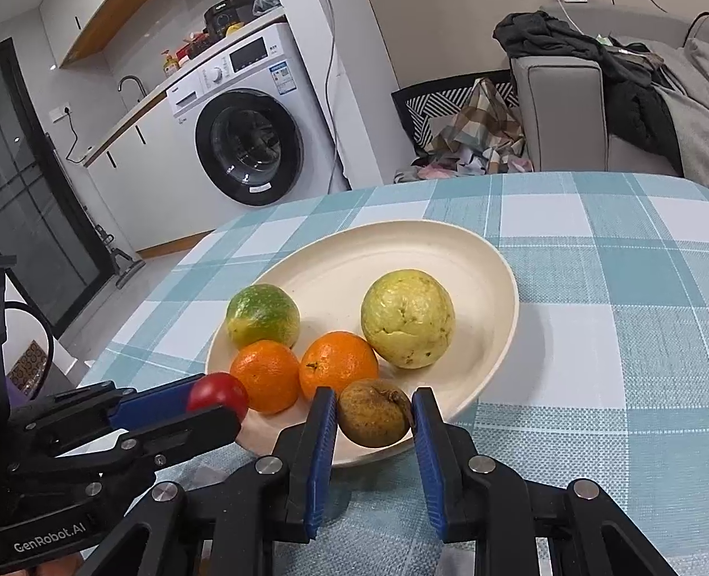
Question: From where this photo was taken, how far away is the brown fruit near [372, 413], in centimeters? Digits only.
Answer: 10.7

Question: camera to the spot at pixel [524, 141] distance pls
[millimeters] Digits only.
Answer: 1172

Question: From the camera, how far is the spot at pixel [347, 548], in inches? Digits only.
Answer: 4.7

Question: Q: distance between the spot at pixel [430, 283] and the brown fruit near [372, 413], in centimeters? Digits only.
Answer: 7.7

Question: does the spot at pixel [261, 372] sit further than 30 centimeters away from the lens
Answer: No.

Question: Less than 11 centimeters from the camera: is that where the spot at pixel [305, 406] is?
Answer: No.

